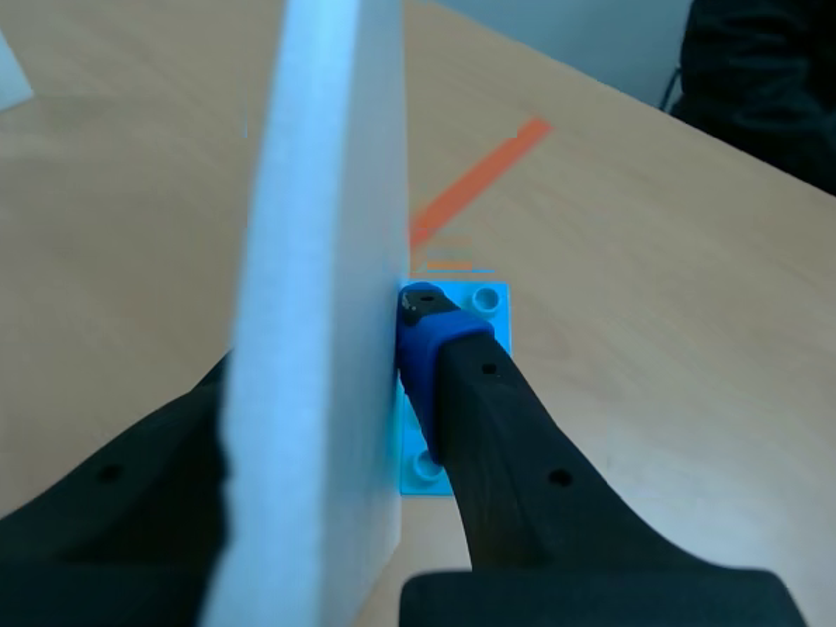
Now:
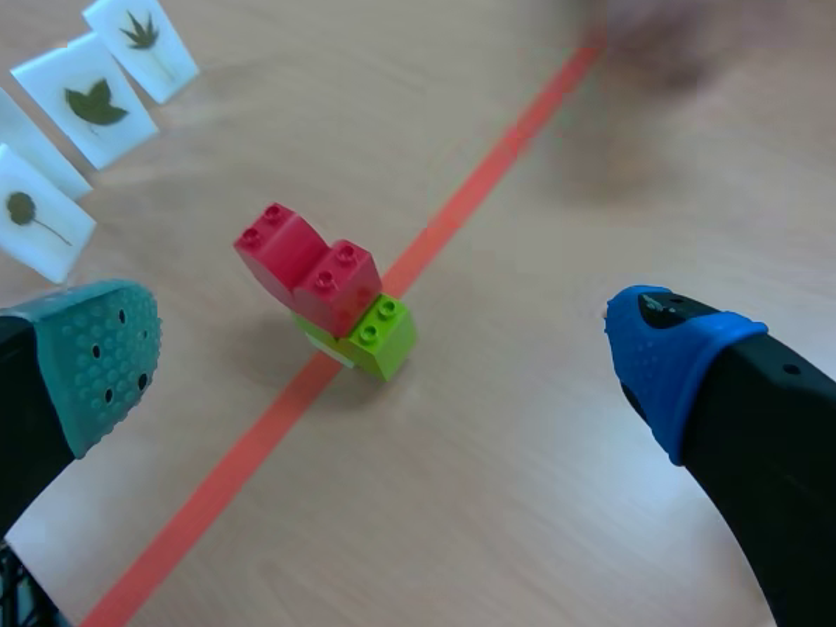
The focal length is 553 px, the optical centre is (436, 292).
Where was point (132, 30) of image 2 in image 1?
out of view
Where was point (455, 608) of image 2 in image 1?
out of view
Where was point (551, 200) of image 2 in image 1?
hidden
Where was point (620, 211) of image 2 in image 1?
hidden
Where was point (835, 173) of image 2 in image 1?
[720, 351]
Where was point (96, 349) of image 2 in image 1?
out of view
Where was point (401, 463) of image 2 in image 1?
out of view
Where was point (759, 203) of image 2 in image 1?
[643, 373]
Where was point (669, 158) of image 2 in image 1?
[556, 305]
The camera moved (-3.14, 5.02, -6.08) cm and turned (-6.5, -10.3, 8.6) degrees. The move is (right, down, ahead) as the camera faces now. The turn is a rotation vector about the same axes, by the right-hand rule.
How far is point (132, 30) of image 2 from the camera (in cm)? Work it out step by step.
In image 1: out of view, so can't triangulate
Estimated depth ~ 43.2 cm
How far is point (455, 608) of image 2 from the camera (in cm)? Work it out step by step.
In image 1: out of view, so can't triangulate
Estimated depth ~ 27.1 cm
